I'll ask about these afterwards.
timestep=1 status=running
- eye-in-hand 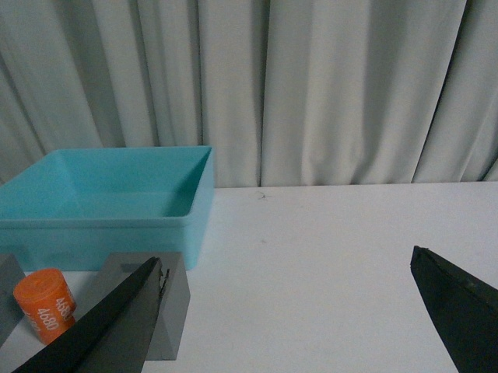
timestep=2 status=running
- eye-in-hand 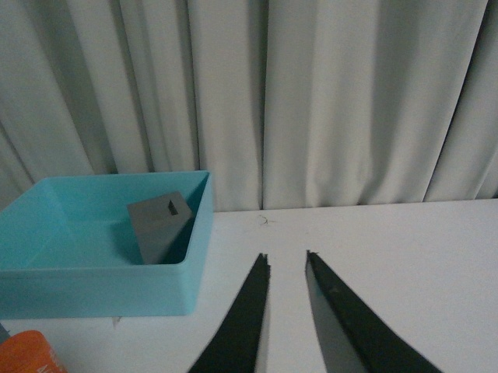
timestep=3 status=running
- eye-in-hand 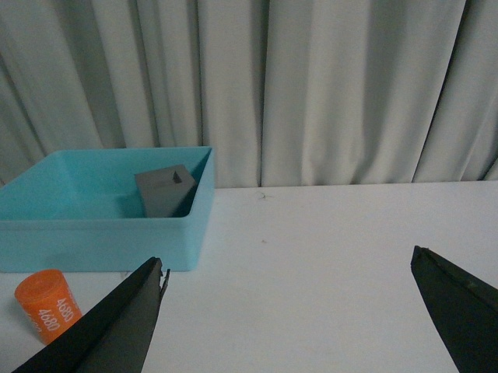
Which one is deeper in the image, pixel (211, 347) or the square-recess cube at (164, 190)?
The square-recess cube at (164, 190)

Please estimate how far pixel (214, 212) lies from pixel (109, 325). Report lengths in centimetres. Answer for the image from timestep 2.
27.3 centimeters

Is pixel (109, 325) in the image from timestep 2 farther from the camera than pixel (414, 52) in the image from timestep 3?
No

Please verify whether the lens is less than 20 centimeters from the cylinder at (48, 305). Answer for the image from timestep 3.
No

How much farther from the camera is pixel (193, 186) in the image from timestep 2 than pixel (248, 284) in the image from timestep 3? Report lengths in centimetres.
12.3 centimeters

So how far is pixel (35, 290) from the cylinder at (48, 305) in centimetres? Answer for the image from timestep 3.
2.2 centimeters

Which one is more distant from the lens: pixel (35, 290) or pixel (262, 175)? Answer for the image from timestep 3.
Pixel (262, 175)

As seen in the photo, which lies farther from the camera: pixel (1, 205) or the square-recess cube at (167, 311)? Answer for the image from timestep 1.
Pixel (1, 205)

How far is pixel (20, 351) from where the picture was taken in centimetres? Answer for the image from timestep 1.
35.4 centimeters

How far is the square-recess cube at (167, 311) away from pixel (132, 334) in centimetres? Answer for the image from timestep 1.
25.6 centimeters

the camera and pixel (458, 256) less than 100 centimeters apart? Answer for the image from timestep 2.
Yes

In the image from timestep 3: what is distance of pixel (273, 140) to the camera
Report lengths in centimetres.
59.5 centimeters

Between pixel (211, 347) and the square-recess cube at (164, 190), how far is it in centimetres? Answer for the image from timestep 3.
24.2 centimeters

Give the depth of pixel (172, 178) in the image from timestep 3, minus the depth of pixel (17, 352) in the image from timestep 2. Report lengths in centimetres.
24.1 centimeters

